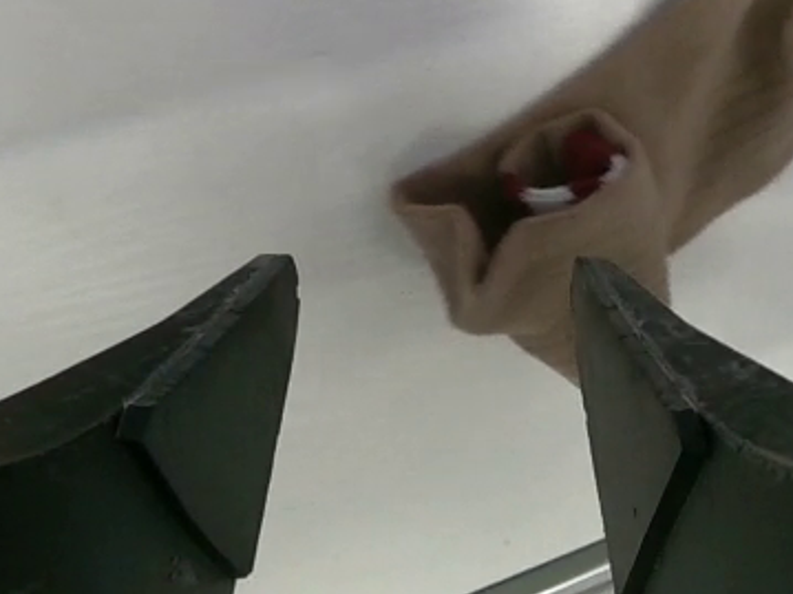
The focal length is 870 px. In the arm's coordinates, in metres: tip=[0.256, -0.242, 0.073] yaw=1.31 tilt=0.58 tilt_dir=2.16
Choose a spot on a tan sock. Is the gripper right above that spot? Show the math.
Tan sock: at (712, 93)
Spot straight below the gripper: (331, 134)
Error right in the picture ~ 0.106 m
Error up in the picture ~ -0.006 m, after correcting for the viewing angle (in raw pixels, the point is above the landing spot)
Picture right, in the arm's axes = (cos(yaw), sin(yaw)) = (cos(1.31), sin(1.31)) = (0.258, 0.966)
Picture up, in the arm's axes = (-sin(yaw), cos(yaw)) = (-0.966, 0.258)
Move = error right * picture right + error up * picture up = 0.106 * (0.258, 0.966) + (-0.006) * (-0.966, 0.258) = (0.033, 0.101) m
Goal = tip + move = (0.256, -0.242) + (0.033, 0.101) = (0.289, -0.141) m
Distance to move = sqrt(0.033**2 + 0.101**2) = 0.106 m
Lined up (within 0.02 m)? 0.106 >= 0.02, so no
